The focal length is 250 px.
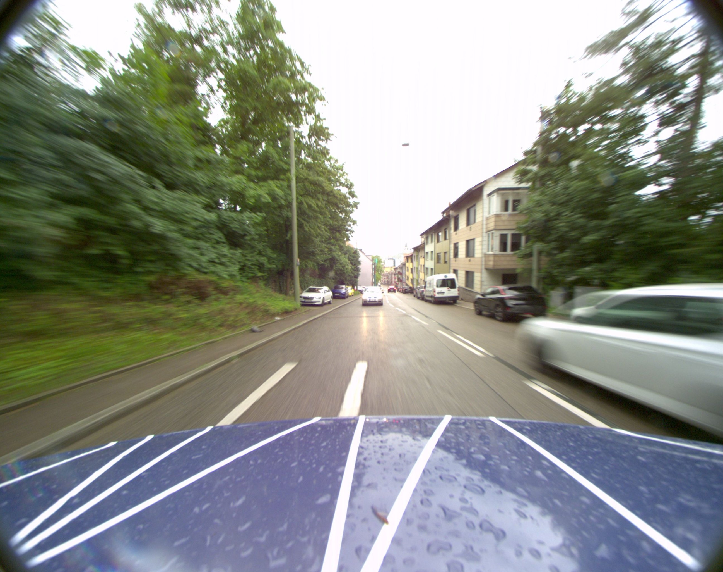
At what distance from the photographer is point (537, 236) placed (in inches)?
464

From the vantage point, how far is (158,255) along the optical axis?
805cm

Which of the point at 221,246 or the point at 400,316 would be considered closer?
the point at 221,246

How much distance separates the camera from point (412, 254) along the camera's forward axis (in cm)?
6549

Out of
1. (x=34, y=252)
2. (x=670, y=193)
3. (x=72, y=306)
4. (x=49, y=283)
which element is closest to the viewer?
(x=34, y=252)

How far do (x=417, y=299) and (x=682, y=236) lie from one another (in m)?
22.7

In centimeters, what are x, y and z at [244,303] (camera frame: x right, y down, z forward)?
(-488, 61, 1043)

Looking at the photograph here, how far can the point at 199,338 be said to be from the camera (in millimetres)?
7173

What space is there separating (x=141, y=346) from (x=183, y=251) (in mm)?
3982

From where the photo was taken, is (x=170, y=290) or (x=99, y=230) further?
(x=170, y=290)

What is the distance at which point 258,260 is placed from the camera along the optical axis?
13469 millimetres

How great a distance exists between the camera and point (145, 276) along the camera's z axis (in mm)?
7258

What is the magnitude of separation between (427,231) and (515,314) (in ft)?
104

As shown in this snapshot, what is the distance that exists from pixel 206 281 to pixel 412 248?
5251 centimetres

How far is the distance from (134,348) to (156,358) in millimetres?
710

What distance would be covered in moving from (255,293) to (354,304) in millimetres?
11548

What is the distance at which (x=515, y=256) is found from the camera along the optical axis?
17.4 m

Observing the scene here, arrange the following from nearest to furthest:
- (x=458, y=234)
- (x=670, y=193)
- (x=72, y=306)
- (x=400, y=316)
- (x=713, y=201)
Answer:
(x=72, y=306), (x=713, y=201), (x=670, y=193), (x=400, y=316), (x=458, y=234)

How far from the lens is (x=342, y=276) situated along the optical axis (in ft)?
137

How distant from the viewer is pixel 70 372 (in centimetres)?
430

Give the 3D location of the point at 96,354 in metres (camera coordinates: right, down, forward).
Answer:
(-5.09, 1.25, 4.85)

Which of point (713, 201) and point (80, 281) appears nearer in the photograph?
point (80, 281)

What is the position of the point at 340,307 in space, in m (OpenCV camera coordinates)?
(-1.72, 1.43, 19.54)
